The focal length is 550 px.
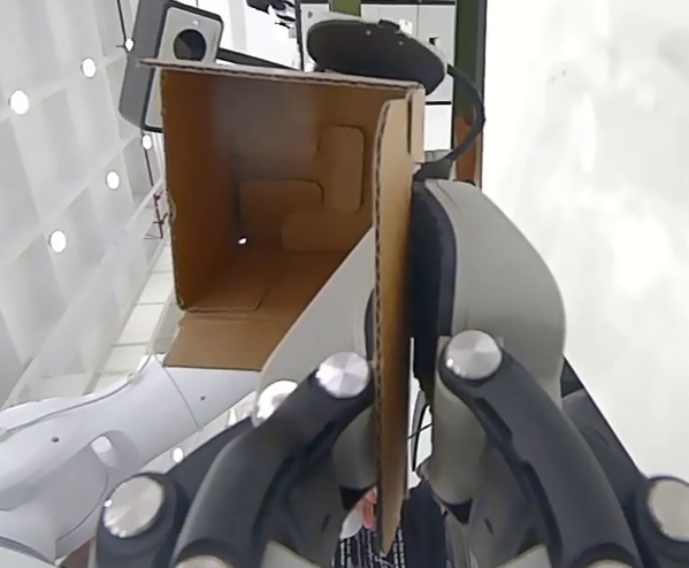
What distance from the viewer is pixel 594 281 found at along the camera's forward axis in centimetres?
42.3

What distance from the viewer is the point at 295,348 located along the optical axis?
98 mm

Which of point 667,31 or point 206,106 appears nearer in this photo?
point 206,106

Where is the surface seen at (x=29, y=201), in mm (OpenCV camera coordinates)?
(-2809, -760, 5209)

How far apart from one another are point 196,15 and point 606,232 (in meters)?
0.31

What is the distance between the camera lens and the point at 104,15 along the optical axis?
606.8cm

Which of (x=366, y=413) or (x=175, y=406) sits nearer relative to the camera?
(x=366, y=413)

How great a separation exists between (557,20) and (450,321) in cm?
41.9

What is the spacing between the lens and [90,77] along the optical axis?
19.370ft

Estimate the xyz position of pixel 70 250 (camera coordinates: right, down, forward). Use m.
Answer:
(-2.688, -0.371, 5.772)

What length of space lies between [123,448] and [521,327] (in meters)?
0.56

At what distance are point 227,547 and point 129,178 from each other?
714.4 centimetres

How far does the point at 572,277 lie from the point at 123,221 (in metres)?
6.67

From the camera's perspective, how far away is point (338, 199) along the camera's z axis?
0.21 meters

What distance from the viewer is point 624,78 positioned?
33.0cm

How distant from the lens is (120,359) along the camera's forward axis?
20.357ft

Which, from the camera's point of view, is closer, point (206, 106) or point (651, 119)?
point (206, 106)

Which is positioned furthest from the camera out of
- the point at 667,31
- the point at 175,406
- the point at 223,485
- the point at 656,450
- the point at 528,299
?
the point at 175,406

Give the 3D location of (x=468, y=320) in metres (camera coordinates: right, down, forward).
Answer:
(0.021, 0.006, 0.096)

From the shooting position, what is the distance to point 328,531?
3.55 inches

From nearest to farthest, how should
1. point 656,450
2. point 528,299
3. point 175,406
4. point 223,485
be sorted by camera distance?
1. point 223,485
2. point 528,299
3. point 656,450
4. point 175,406

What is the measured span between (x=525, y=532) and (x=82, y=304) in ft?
20.88

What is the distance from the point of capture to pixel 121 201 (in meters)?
6.49
